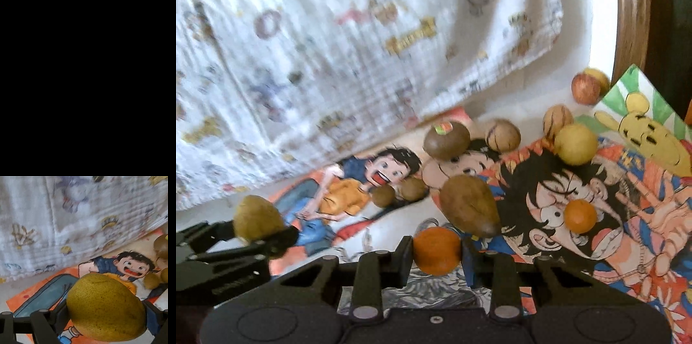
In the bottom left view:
Question: Any idea how wide the yellow-green pear located at [105, 308] is? No need to be exact.
Answer: It's about 58 mm across.

Question: Give me the range from the camera to the yellow-green pear located at [105, 308]. No need to be exact.
Answer: The yellow-green pear located at [105, 308] sits about 114 mm away.

